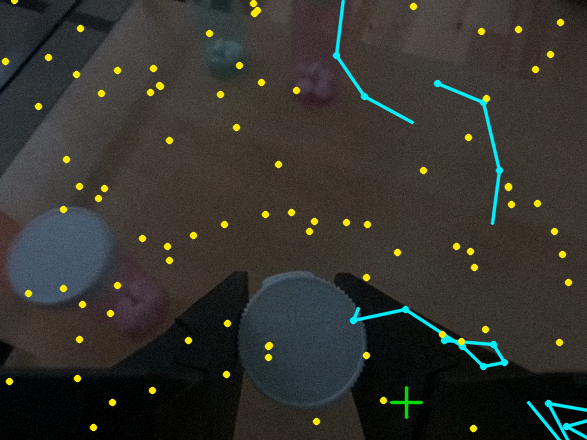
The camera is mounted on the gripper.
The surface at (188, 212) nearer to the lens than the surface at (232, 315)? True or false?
False
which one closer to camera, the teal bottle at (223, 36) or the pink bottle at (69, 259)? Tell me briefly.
Closer: the pink bottle
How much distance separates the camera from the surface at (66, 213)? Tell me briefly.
The camera is 10.0 cm from the surface at (66, 213).
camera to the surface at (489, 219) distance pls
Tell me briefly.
Somewhere near 16.4 cm.
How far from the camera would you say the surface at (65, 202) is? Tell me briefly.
The depth is 16.9 cm.
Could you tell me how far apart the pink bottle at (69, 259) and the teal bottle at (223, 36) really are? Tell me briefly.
The distance is about 13.4 cm.
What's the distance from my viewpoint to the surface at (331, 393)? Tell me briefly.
Approximately 7.8 cm.
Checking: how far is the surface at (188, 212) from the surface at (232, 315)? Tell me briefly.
roughly 9.8 cm
